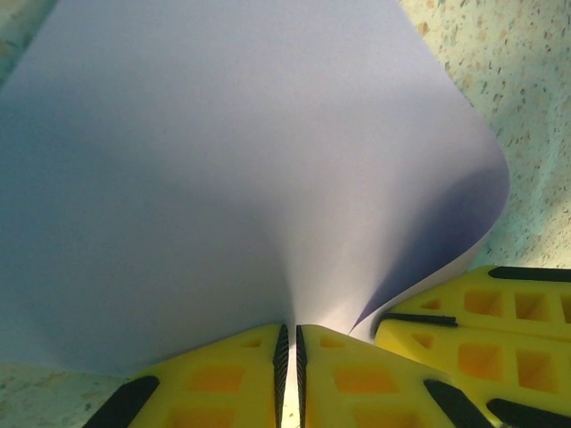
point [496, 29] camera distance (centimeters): 9.8
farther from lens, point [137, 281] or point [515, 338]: point [515, 338]
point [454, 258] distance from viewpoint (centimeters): 12.6
